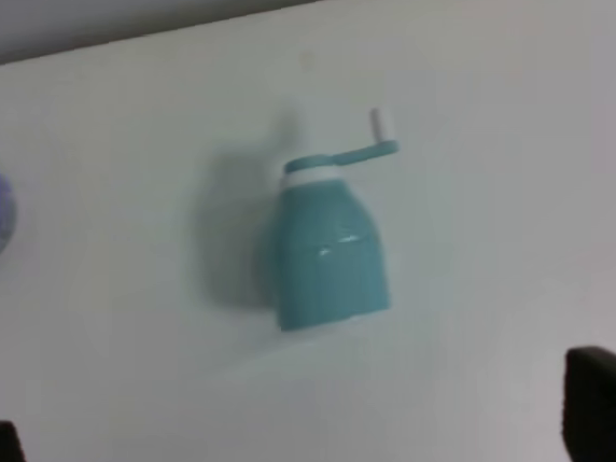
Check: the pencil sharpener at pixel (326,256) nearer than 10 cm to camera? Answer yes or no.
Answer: no
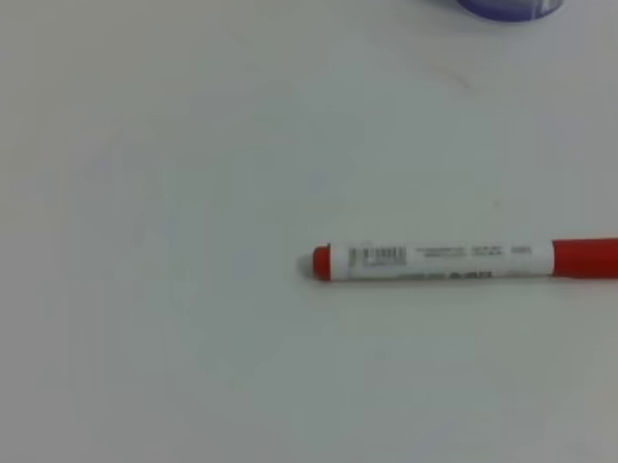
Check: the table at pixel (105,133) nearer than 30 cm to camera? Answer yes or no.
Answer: no
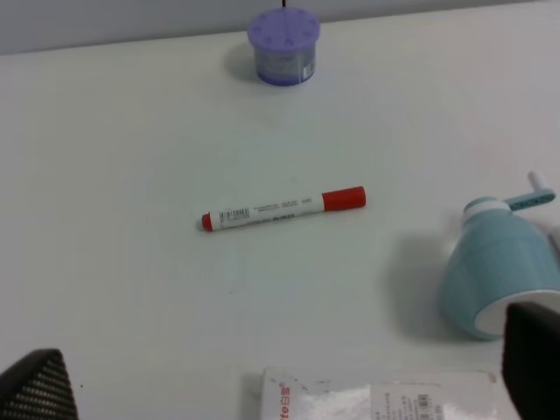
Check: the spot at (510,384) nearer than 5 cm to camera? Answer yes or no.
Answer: no
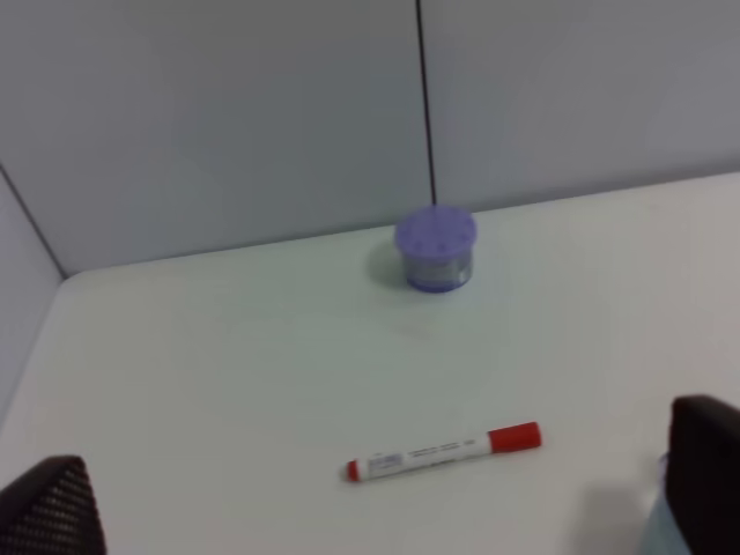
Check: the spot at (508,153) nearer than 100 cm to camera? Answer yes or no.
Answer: yes
